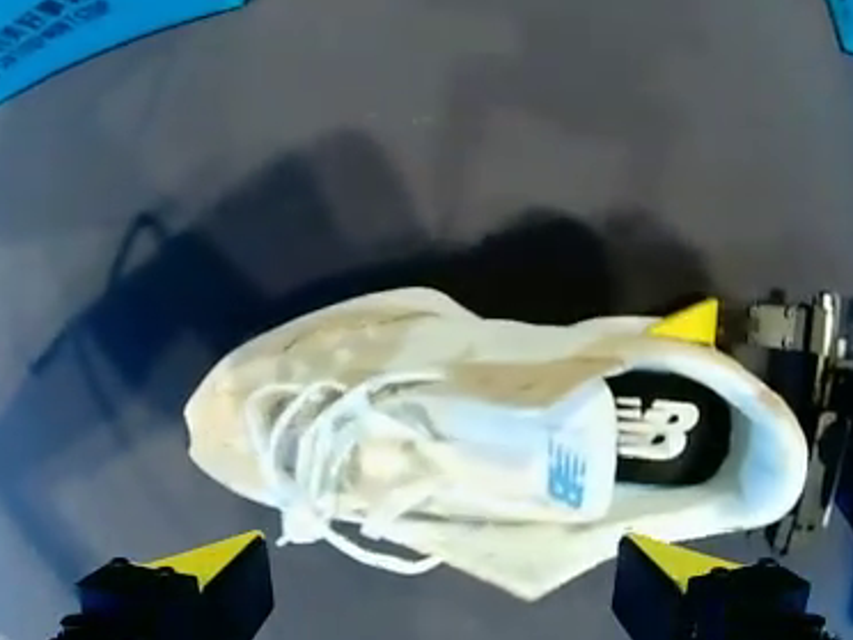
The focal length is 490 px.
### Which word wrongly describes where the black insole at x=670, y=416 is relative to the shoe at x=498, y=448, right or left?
Left

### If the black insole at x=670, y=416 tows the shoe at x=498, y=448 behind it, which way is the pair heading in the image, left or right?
Right

